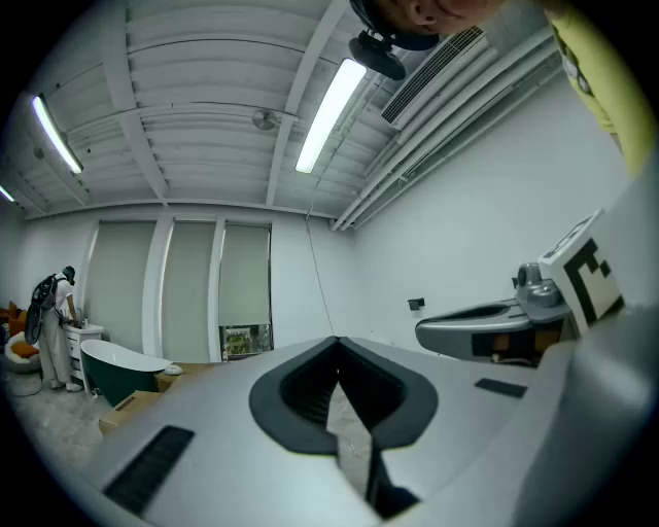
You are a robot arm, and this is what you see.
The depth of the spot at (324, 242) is 2.70m.
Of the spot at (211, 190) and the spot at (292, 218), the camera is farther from the spot at (292, 218).
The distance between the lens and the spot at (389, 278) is 2.16m.
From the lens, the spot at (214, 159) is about 1.41m away.
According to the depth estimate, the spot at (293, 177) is 1.99m from the camera.
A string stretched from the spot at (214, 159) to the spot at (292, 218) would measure 1.49m.
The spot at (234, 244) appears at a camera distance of 2.16m.
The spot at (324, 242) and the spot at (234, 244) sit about 1.49m from each other.
